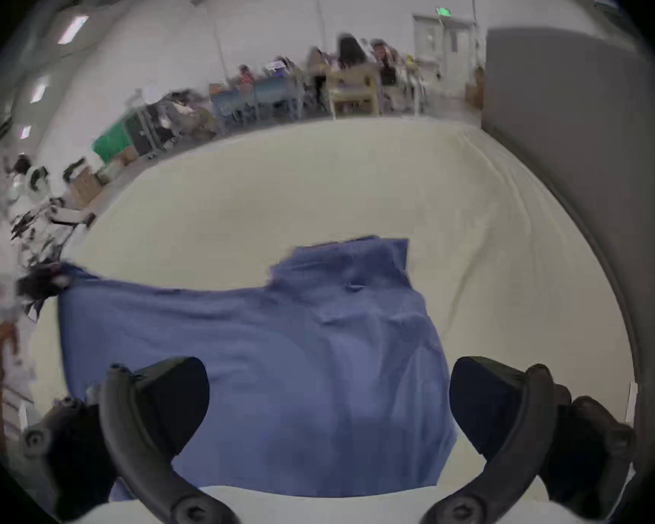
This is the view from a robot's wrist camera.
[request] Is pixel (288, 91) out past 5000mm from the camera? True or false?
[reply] false
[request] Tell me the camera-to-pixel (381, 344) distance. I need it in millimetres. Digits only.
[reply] 211
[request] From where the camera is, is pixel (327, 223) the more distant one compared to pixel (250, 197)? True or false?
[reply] false
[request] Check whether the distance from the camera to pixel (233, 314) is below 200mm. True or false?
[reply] false
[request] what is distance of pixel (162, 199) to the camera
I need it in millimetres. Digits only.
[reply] 524
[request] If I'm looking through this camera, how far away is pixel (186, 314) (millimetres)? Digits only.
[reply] 264
